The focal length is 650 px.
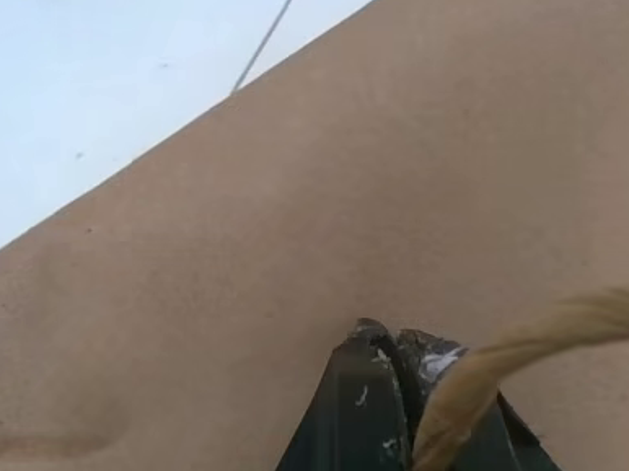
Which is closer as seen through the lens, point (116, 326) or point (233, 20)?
point (116, 326)

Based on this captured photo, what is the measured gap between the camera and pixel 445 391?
2.73 inches

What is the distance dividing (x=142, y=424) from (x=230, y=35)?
0.227m

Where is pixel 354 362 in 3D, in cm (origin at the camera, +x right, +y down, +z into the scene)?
(0.5, 1.6, 7.8)

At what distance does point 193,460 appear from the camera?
0.092 meters

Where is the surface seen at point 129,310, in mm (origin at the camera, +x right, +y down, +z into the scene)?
(-31, 13, 107)

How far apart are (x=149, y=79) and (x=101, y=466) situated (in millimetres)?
220

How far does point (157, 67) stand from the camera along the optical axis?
28.9 centimetres

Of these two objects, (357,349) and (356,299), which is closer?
(357,349)

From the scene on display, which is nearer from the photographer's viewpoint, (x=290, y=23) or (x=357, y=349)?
(x=357, y=349)

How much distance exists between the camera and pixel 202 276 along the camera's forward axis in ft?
0.364

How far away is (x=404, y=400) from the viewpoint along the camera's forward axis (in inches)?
2.83

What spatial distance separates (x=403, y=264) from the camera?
0.355ft

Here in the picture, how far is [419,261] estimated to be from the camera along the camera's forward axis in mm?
108

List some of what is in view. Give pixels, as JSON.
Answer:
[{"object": "twisted paper handle", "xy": [587, 326]}]

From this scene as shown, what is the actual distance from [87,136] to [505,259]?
20.5 cm

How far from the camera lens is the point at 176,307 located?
0.353 feet
